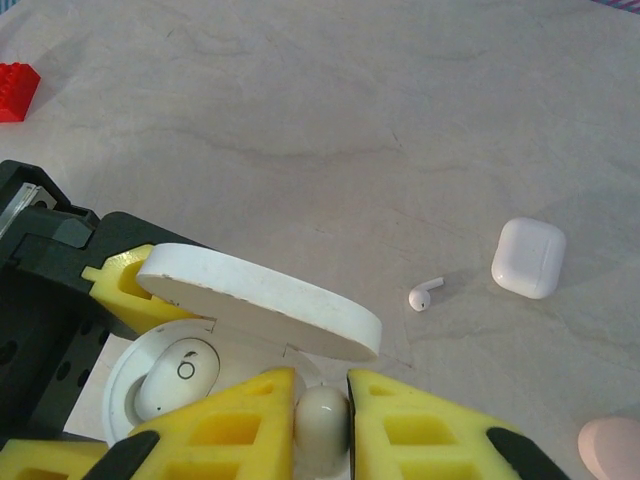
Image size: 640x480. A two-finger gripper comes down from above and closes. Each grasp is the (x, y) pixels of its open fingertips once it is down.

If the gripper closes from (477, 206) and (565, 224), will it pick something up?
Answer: No

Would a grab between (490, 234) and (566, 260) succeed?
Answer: Yes

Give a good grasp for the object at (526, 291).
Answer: [[480, 245], [570, 276]]

